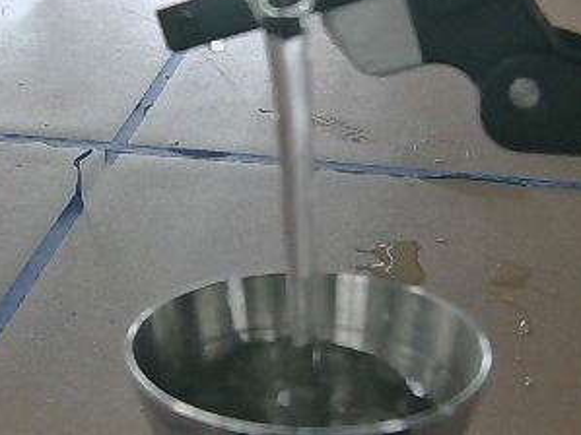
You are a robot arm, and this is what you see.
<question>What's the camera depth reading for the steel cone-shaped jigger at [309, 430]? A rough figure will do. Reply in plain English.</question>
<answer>It's 15 centimeters away.</answer>
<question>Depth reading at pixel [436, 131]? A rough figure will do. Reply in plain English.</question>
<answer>Close to 60 centimeters.</answer>
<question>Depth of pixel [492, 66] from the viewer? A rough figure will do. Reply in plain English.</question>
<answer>I'd estimate 14 centimeters.</answer>
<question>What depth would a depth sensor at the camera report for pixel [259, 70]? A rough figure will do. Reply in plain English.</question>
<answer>Depth: 68 centimeters.</answer>
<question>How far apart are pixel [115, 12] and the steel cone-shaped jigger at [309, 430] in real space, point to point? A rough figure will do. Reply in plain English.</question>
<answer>It comes to 69 centimeters.</answer>
